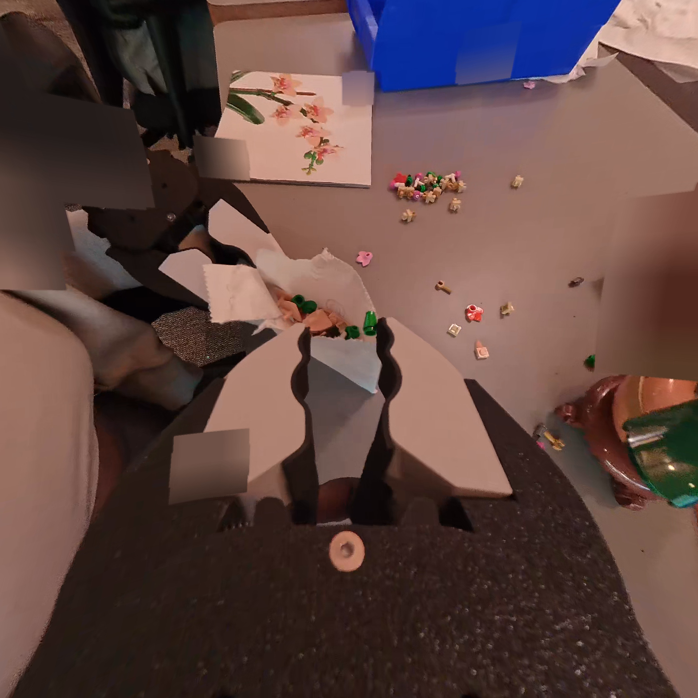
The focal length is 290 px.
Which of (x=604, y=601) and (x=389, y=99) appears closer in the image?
(x=604, y=601)

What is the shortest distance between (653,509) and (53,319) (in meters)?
0.437

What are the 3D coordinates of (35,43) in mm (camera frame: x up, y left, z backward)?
(118, 121, -113)

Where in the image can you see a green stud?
[369,323]

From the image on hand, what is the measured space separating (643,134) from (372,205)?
357 millimetres

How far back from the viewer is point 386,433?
0.075 m

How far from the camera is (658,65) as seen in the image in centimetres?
41.9

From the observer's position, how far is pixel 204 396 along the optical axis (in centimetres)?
8.5

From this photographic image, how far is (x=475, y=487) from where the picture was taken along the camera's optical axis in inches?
2.48

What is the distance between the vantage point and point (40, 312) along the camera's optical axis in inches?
7.83

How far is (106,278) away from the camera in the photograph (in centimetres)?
25.2

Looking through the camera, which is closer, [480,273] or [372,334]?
[372,334]

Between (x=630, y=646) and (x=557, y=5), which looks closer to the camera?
(x=630, y=646)

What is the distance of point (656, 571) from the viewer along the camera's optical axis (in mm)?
180

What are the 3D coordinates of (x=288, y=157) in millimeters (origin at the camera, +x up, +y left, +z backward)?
(209, 66, -319)

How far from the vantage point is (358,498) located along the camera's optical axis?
191mm

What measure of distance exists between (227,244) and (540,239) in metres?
0.285

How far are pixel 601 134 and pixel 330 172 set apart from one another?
335 millimetres
